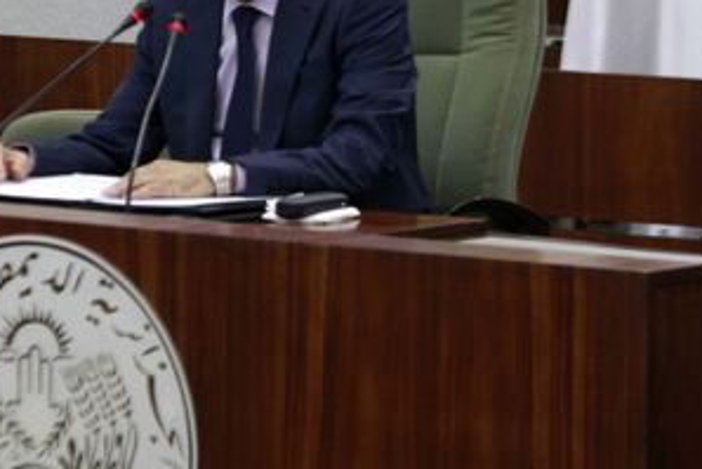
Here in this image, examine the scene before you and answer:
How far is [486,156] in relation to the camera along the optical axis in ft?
29.7

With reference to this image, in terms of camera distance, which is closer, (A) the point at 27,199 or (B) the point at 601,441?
(B) the point at 601,441

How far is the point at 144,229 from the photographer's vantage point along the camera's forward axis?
19.3 ft

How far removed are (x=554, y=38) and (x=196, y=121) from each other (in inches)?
213

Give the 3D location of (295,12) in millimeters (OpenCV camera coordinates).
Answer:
(-82, -327, 8666)

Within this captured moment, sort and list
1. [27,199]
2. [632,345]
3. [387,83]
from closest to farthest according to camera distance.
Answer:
[632,345], [27,199], [387,83]

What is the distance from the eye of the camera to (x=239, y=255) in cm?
576

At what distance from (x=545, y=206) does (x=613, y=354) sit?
5868 millimetres

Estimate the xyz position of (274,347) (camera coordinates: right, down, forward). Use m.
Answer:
(-0.07, 0.11, 5.74)

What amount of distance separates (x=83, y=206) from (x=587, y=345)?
134cm

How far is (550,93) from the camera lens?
441 inches

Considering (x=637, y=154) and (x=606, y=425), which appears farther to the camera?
(x=637, y=154)

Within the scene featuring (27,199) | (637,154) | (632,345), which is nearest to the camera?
(632,345)

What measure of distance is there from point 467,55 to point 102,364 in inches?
130

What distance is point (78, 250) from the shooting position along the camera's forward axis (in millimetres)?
5921

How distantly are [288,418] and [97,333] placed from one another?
0.27m

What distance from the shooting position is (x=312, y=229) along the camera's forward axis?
236 inches

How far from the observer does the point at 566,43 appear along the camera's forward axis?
13.4 m

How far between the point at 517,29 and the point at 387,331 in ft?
11.3

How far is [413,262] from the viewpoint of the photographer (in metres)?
5.61

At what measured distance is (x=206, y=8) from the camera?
883 cm

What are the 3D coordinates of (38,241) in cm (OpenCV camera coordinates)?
(-32, 1, 596)

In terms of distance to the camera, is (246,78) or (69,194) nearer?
(69,194)
